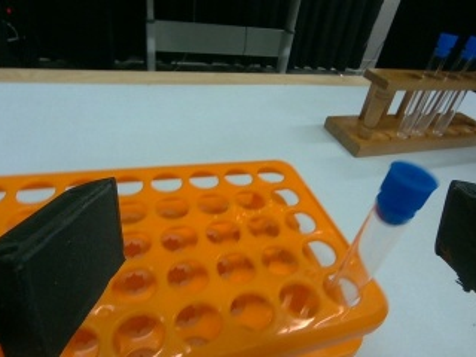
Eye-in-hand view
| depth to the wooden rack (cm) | 34.7 |
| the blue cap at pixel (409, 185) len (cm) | 2.3 |
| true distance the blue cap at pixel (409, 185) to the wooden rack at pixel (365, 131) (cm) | 25.6 |
